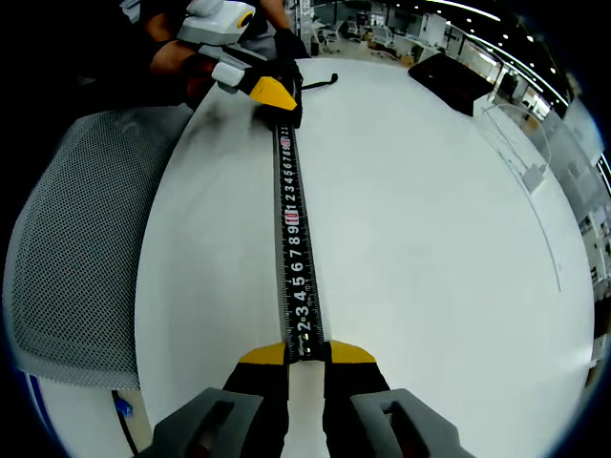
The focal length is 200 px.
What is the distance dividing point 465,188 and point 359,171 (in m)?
0.13

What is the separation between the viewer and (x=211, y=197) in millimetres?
183

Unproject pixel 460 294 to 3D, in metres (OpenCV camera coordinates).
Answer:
(0.128, 0.044, 0.131)

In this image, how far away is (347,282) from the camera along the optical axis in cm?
14.2

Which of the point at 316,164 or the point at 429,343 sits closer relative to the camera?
the point at 429,343

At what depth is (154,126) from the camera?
0.733ft

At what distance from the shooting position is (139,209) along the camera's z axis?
7.57 inches

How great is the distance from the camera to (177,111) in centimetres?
26.6

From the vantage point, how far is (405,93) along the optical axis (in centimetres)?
27.5

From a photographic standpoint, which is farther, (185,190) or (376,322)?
(185,190)

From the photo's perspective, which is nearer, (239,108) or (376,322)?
(376,322)

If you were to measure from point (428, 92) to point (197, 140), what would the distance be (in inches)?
18.27

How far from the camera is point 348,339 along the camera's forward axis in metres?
0.12

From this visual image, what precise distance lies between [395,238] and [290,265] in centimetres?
8.7

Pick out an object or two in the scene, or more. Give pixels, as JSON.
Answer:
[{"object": "grey mesh chair", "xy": [75, 259]}]

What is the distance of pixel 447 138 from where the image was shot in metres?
0.21

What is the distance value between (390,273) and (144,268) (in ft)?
0.74

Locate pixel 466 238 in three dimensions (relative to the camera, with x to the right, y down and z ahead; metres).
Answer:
(0.151, -0.004, 0.150)
